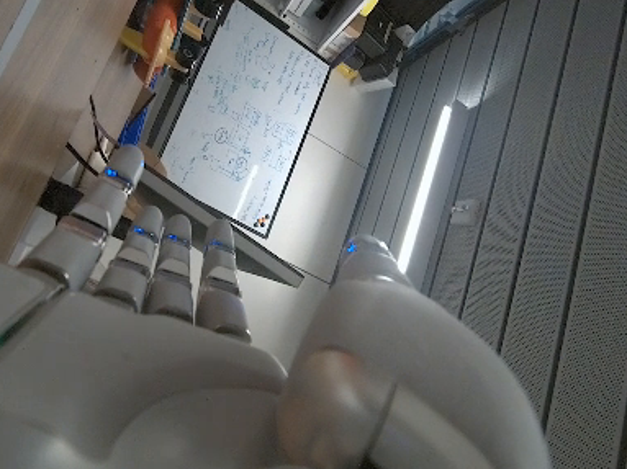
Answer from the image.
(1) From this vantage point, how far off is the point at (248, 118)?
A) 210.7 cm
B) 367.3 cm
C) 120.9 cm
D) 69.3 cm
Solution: A) 210.7 cm
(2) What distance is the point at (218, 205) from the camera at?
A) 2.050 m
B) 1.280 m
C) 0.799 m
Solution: A) 2.050 m
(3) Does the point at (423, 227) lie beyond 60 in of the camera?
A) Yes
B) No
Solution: A) Yes
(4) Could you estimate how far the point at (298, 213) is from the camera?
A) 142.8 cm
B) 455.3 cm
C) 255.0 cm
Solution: C) 255.0 cm
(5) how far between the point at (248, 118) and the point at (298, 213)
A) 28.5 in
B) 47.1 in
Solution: A) 28.5 in
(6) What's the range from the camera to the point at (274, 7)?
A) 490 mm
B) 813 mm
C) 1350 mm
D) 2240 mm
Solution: D) 2240 mm
